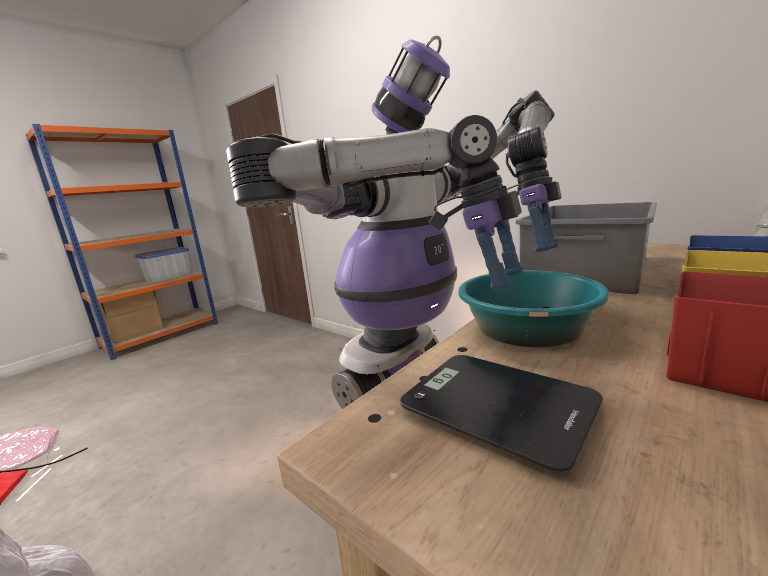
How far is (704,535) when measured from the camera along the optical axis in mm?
296

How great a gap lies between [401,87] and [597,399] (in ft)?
2.738

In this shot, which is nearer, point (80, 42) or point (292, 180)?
point (292, 180)

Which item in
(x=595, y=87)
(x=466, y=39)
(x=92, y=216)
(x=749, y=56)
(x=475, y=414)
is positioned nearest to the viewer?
(x=475, y=414)

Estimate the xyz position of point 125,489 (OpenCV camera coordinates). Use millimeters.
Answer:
(-1139, 888, 1575)

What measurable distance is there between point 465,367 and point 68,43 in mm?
4085

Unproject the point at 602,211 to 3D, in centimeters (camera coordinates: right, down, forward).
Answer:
(70.7, -24.7, 115.6)

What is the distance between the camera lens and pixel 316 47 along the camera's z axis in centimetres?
237.4

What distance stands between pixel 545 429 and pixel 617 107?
1.547 meters

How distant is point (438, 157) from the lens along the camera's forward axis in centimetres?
52.0

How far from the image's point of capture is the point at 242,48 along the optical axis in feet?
9.463

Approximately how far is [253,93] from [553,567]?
344.5cm

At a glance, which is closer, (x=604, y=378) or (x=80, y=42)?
(x=604, y=378)

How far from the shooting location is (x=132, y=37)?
3.097 m

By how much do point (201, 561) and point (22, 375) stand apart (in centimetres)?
274.5

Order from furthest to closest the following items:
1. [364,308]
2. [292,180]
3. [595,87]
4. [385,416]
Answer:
[595,87], [364,308], [292,180], [385,416]

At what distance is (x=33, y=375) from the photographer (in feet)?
9.186

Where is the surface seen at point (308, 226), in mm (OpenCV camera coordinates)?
(-621, -506, 2941)

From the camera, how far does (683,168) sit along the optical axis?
4.436 feet

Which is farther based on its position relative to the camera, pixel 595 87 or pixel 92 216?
pixel 92 216

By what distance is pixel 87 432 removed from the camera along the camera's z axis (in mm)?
2009

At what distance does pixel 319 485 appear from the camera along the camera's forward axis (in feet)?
1.258

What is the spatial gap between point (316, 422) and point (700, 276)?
1758 mm
